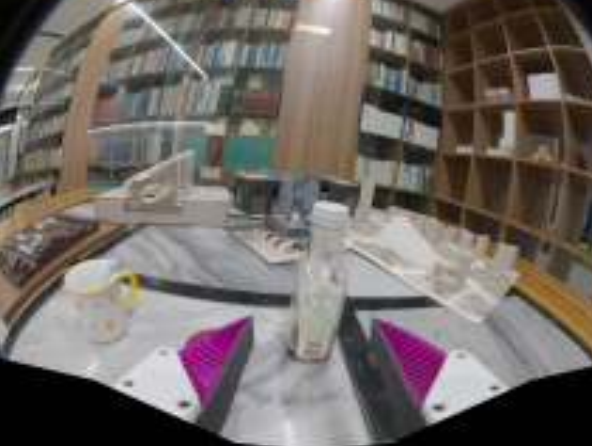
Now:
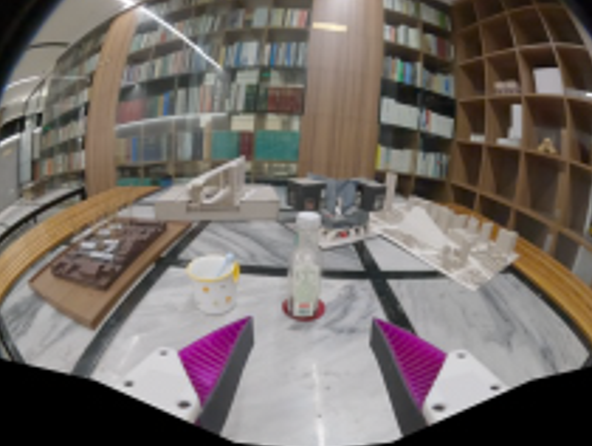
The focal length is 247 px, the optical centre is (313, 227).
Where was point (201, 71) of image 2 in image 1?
[177, 71]
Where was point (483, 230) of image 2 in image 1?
[478, 244]
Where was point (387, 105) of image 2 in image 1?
[368, 113]
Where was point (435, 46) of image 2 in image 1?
[423, 54]
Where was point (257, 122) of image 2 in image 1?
[230, 126]
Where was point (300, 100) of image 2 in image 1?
[275, 103]
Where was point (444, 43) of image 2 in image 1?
[432, 51]
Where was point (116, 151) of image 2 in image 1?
[89, 150]
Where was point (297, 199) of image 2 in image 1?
[243, 198]
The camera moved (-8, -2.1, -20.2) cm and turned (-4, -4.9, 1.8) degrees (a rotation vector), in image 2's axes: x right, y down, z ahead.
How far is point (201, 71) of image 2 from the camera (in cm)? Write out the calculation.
In image 1: (177, 71)
Lens distortion: too large to triangulate
Depth by eye ≈ 196.0 cm
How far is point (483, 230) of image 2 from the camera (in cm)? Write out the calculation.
In image 1: (478, 244)
Lens distortion: too large to triangulate
Depth by eye ≈ 96.1 cm
